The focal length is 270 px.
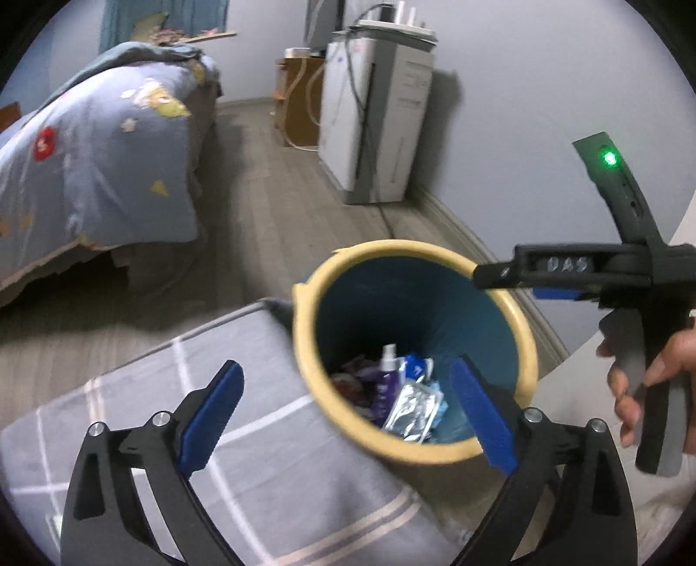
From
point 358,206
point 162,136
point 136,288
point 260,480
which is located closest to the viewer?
point 260,480

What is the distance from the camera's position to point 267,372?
0.757 feet

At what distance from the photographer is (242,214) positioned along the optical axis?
79.2cm

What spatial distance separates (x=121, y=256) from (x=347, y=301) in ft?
1.572

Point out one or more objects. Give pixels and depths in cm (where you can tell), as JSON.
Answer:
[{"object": "silver foil packet", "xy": [413, 411], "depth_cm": 35.6}, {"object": "grey checked cushion", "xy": [261, 457], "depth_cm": 17.9}, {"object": "purple spray bottle", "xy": [386, 382], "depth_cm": 37.6}, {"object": "white appliance", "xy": [378, 117], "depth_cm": 68.0}, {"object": "blue quilt", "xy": [87, 165]}]

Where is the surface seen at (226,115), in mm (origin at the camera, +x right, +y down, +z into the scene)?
(-1086, -1539, 1850)

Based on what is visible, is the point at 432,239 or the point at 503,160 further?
the point at 432,239

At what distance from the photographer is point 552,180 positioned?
1.438 ft

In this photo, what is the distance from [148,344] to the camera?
1.485ft

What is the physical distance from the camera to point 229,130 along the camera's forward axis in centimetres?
146.2

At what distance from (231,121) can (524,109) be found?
2034mm

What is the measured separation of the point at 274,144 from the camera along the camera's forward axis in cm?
128.0

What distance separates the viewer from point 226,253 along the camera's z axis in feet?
2.181

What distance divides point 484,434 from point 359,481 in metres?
0.147

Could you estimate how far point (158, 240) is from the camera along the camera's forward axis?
0.424 metres

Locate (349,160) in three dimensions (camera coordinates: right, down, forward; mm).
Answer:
(1, -406, 789)

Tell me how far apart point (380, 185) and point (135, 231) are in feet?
2.469

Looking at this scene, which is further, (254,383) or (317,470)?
(254,383)
